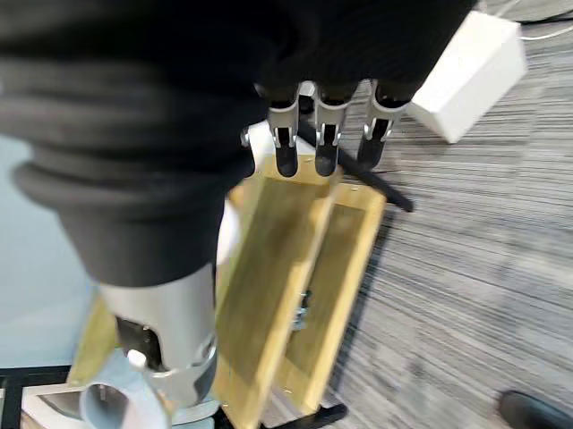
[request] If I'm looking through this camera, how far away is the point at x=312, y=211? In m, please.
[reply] 0.537 m
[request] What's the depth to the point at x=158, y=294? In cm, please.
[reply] 6.3 cm
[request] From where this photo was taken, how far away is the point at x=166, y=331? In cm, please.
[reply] 6.8 cm
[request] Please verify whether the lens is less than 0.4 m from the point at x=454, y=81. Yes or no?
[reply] No
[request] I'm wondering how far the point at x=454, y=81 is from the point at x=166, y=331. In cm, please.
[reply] 69.2 cm
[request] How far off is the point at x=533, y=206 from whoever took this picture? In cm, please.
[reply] 53.7 cm
